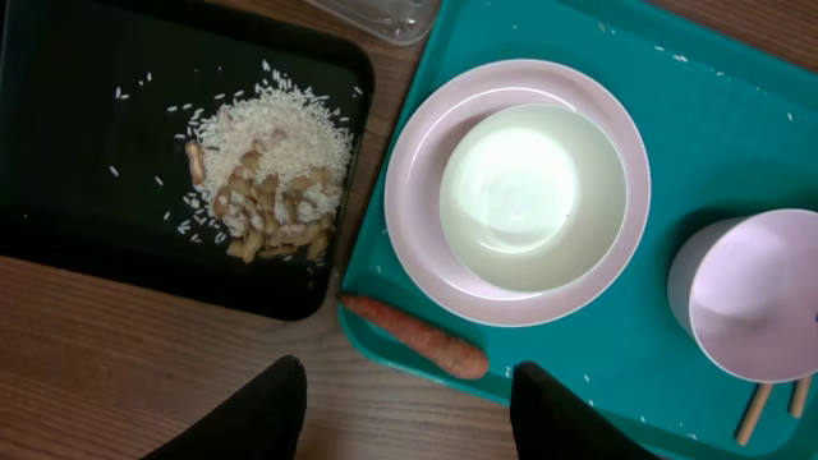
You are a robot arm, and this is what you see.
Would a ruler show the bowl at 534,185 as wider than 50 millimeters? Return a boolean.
true
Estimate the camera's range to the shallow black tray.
approximately 304 millimeters
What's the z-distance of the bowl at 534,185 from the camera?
approximately 300 millimeters
